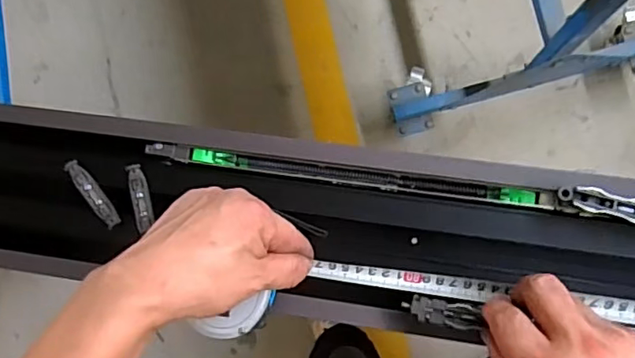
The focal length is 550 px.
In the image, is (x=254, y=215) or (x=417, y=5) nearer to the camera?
(x=254, y=215)

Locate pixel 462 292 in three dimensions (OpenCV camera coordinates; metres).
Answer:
(0.106, 0.083, 0.405)

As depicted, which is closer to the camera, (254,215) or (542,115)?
(254,215)

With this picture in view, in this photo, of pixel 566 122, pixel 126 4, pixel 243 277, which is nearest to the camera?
pixel 243 277

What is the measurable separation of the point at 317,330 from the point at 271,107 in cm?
53.0

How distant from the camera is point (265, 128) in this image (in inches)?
50.86

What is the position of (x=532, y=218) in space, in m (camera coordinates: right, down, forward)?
(0.167, 0.031, 0.432)

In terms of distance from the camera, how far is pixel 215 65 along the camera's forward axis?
1.34 metres

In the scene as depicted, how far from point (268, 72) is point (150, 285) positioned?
42.10 inches

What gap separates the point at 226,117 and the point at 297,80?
0.20 meters

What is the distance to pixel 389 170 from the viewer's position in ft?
1.49

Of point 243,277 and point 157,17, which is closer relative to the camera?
point 243,277

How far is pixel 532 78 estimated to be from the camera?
3.623ft

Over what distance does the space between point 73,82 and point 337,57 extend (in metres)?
0.67

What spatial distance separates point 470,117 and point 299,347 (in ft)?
2.19

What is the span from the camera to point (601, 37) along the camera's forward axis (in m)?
1.26

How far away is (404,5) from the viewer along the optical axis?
1355 millimetres

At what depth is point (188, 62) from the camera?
4.459ft

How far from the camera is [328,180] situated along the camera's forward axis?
0.45 m

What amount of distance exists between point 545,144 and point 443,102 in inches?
11.69

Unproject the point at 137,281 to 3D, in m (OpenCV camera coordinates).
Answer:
(-0.105, 0.059, 0.323)

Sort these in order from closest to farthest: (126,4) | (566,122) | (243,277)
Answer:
(243,277) < (566,122) < (126,4)

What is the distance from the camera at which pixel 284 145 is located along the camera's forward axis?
479 mm
